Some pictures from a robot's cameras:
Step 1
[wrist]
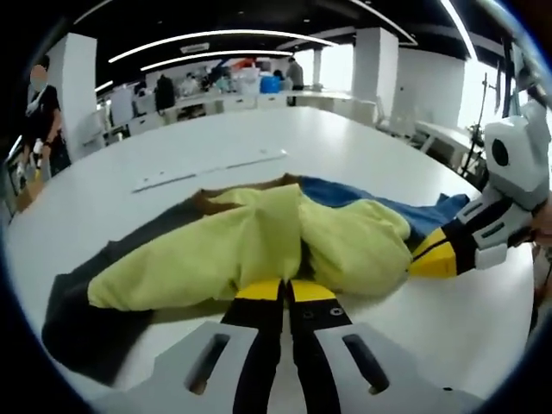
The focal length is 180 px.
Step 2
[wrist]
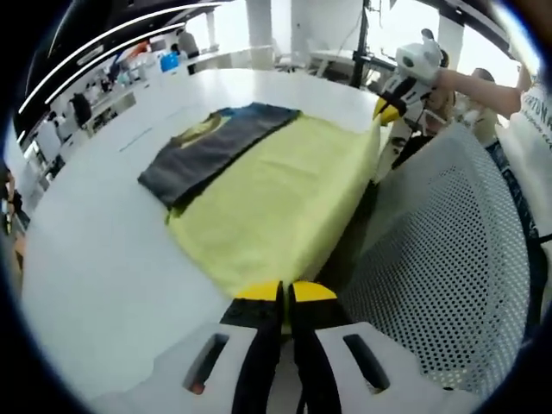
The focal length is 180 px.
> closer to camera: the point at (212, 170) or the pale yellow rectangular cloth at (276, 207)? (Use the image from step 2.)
The pale yellow rectangular cloth at (276, 207).
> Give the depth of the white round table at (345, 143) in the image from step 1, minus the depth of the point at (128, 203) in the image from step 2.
18.3 cm.
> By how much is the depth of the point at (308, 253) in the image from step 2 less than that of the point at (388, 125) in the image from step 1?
243.0 cm.
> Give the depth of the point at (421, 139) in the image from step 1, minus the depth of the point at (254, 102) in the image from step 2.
113.8 cm.
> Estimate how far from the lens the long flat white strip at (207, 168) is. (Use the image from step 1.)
29.1 cm.
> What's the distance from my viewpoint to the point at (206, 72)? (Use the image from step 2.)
86.1 cm.
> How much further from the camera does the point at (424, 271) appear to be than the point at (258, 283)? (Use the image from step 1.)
2.6 cm.
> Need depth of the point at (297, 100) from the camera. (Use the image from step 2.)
45.1 cm.
